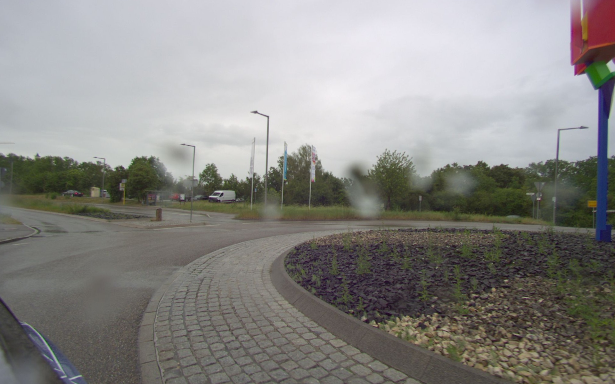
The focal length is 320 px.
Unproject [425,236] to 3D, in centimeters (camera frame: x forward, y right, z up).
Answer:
(998, 384, -140)

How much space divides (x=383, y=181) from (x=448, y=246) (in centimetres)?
2639

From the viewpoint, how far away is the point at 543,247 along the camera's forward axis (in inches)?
272

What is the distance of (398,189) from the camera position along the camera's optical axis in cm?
3394

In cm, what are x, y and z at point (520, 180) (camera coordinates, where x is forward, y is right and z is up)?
(6977, 4752, 235)

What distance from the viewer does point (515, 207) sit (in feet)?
169

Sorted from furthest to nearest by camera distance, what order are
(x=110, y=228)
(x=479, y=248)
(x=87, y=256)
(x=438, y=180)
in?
(x=438, y=180) > (x=110, y=228) > (x=87, y=256) > (x=479, y=248)

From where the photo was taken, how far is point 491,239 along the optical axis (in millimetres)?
8674

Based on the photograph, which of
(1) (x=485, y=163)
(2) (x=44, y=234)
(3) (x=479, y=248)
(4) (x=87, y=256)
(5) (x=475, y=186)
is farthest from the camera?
(1) (x=485, y=163)

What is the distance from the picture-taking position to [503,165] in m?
73.2

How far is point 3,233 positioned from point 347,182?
60723 millimetres

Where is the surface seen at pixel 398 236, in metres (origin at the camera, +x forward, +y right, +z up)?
(10.55, 3.17, -1.47)

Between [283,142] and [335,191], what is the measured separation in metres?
32.0

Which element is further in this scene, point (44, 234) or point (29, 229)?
point (29, 229)

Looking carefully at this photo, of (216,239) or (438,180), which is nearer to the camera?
(216,239)

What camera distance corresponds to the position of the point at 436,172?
70757 millimetres

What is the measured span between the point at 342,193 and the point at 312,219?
124 ft

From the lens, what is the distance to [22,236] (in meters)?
13.6

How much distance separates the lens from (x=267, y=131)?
26.3m

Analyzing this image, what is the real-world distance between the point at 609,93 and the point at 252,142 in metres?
29.2

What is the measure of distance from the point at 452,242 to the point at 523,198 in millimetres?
52351

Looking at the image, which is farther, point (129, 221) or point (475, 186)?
point (475, 186)

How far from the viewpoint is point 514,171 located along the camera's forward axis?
229 ft
